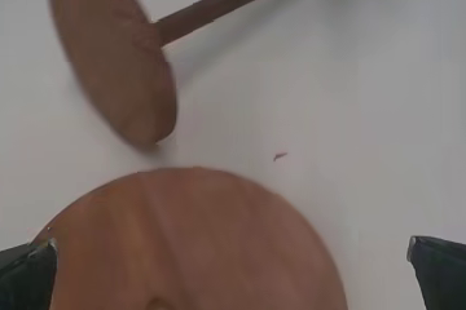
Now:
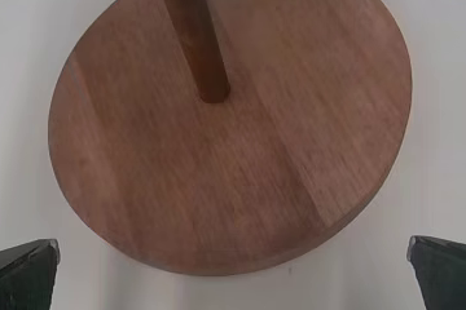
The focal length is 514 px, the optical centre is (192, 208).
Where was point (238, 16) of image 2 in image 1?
[185, 222]
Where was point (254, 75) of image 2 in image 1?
[201, 285]
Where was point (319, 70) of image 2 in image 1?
[262, 282]
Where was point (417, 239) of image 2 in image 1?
on the gripper
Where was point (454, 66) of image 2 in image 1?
[385, 276]
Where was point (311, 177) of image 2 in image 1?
out of view
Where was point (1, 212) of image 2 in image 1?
out of view
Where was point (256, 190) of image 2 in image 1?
out of view
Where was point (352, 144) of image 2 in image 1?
out of view
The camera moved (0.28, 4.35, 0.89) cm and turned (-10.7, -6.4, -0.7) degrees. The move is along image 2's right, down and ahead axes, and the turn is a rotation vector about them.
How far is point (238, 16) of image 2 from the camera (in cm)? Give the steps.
Same point in image 1: (185, 222)
Lens distortion: small
Without the rotation = (185, 222) rotated by (10.7, 6.4, 0.7) degrees = (243, 125)
Parallax in y = 125 - 16 = 109 px
Pixels from centre = 125 - 208 = -83 px
Depth = (focal length * move down - pixels from centre * move ahead) / parallax = (514 * 4.35 - (-83) * 0.89) / 109 = (2235.9 - (-73.87)) / 109 = 2309.77 / 109 = 21.2 cm
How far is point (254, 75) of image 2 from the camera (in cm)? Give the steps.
Same point in image 1: (201, 285)
Lens distortion: small
Without the rotation = (201, 285) rotated by (10.7, 6.4, 0.7) degrees = (258, 189)
Parallax in y = 189 - 75 = 114 px
Pixels from centre = 189 - 208 = -19 px
Depth = (focal length * move down - pixels from centre * move ahead) / parallax = (514 * 4.35 - (-19) * 0.89) / 114 = (2235.9 - (-16.91)) / 114 = 2252.81 / 114 = 19.8 cm
